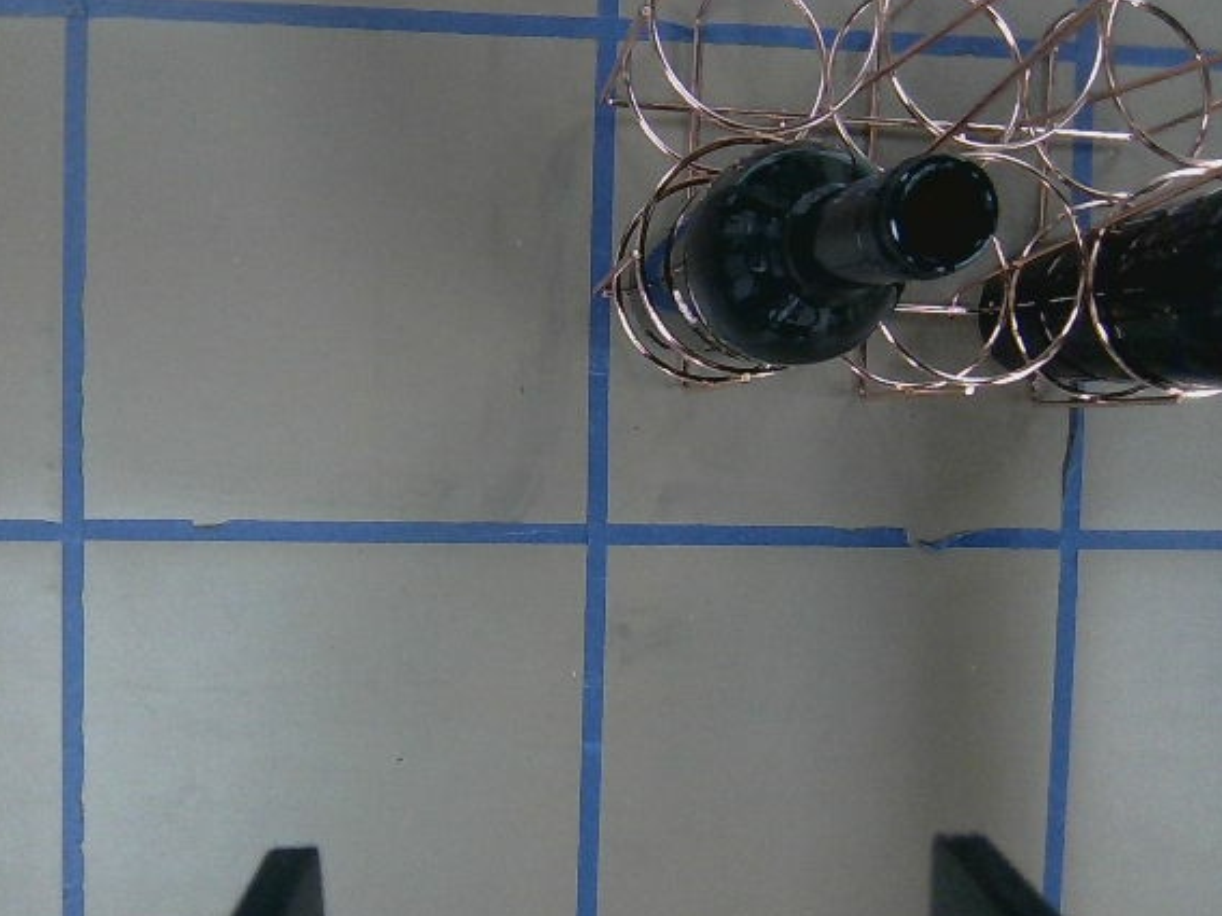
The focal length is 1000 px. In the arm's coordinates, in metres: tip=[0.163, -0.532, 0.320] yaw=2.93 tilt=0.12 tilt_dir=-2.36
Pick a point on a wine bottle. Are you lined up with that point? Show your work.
Wine bottle: pixel (796, 251)
Where the gripper would land: (530, 620)
Gap right in the image ~ 0.070 m
Gap up in the image ~ 0.128 m
Image right, in the arm's axes = (cos(yaw), sin(yaw)) = (cos(2.93), sin(2.93)) = (-0.978, 0.210)
Image up, in the arm's axes = (-sin(yaw), cos(yaw)) = (-0.210, -0.978)
Move = gap right * image right + gap up * image up = 0.070 * (-0.978, 0.210) + 0.128 * (-0.210, -0.978) = (-0.095, -0.110) m
Target = tip + move = (0.163, -0.532) + (-0.095, -0.110) = (0.068, -0.642) m
Length of the move = sqrt((-0.095)**2 + (-0.110)**2) = 0.145 m
Lined up (within 0.02 m)? 0.145 >= 0.02, so no
